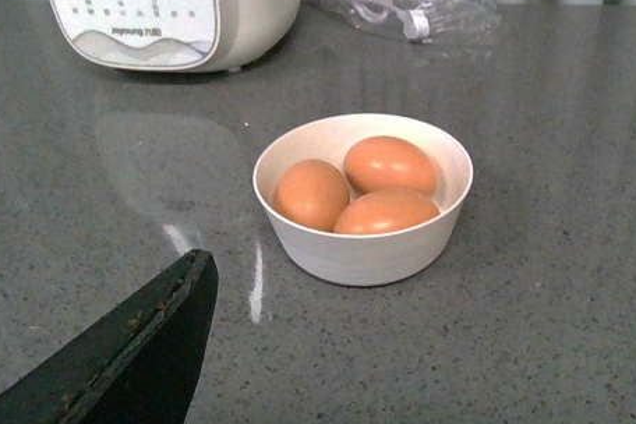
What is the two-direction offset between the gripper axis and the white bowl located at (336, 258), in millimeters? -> left: 32, then down: 112
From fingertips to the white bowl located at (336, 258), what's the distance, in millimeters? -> 172
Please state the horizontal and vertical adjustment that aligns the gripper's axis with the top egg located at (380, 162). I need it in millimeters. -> left: 12, then down: 103
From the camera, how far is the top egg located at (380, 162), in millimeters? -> 323
